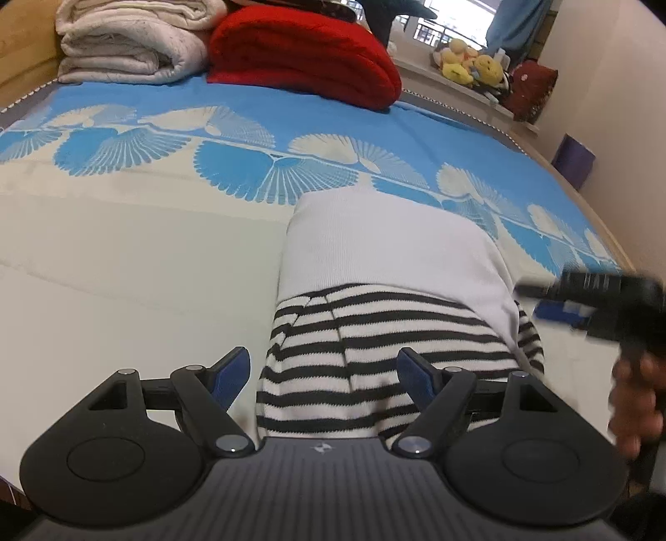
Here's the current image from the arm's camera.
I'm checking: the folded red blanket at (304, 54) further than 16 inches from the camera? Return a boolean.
true
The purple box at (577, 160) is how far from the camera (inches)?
40.8 inches
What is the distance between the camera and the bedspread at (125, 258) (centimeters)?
26.7 centimeters
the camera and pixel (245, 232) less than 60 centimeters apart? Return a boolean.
true
